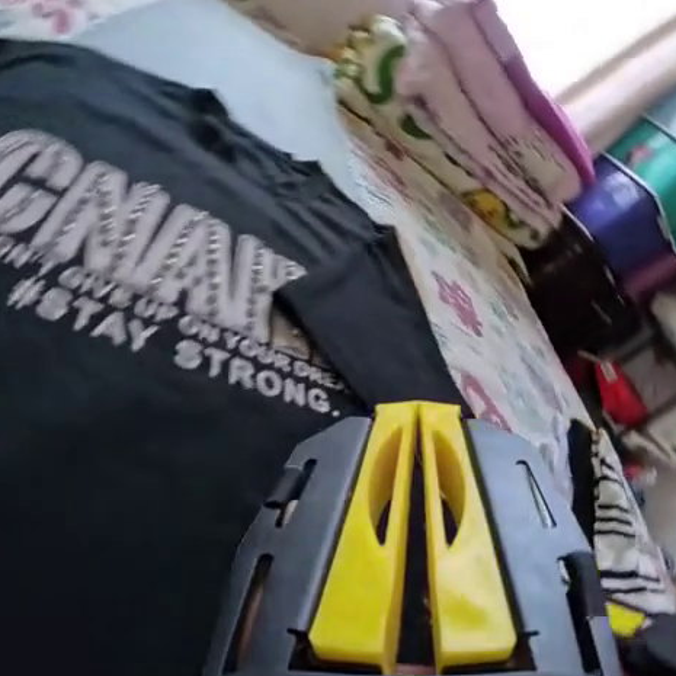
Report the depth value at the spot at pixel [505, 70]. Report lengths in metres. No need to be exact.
0.98 metres
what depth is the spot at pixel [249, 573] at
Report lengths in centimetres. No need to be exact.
7 centimetres
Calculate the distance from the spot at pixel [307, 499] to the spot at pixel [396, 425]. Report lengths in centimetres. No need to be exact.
3 centimetres
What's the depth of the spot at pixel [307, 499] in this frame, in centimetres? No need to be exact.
8 centimetres
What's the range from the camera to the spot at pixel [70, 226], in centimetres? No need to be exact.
22 centimetres
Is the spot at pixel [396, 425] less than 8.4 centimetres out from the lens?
No
